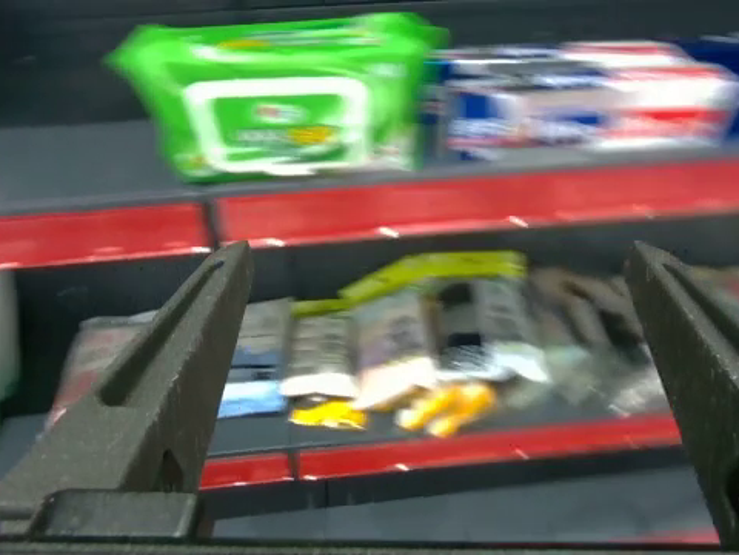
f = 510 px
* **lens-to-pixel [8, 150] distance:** 0.470 metres
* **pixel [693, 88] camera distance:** 0.390 metres
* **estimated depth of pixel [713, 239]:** 0.867 metres
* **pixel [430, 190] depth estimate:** 0.397 metres
